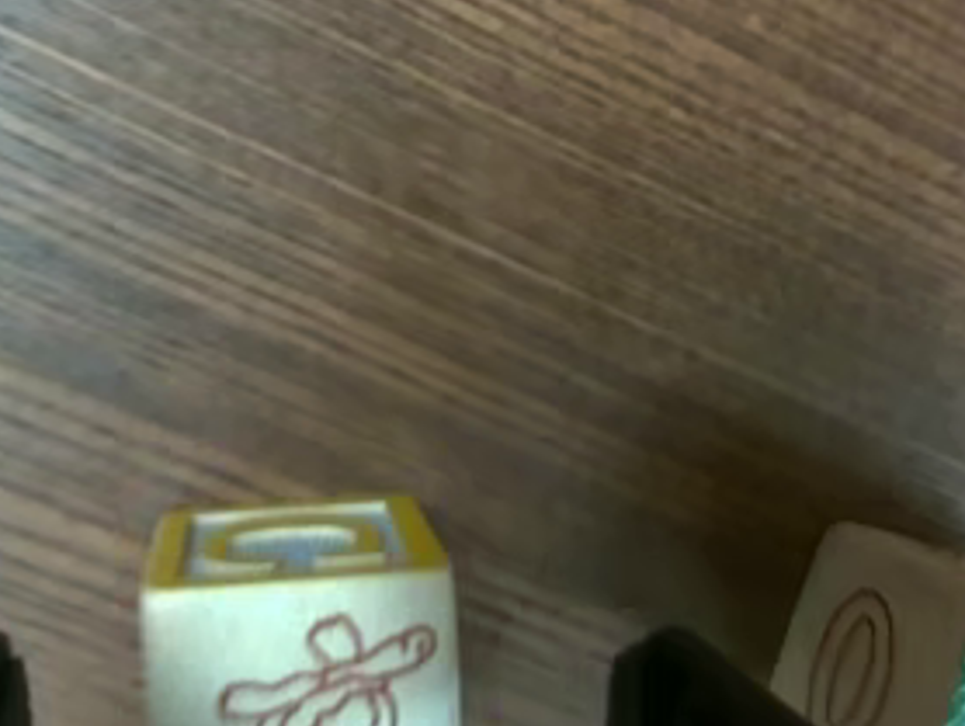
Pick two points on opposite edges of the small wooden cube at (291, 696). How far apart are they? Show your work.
Real size ≈ 3.0 cm
Edge pixels: (152, 706), (460, 684)
Size in pixels = √((460 − 152)² + (706 − 684)²) = 309 px
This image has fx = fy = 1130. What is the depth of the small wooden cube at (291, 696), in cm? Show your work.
Distance from the camera = focal length × real size ÷ size in pixels = 1130 × 3.0 ÷ 309 = 11.0 cm
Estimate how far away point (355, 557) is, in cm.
11.4
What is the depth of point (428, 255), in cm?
13.7
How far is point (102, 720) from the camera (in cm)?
13.7
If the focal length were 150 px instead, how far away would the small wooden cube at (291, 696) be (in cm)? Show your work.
Distance from the camera = focal length × real size ÷ size in pixels = 150 × 3.0 ÷ 309 = 1.5 cm
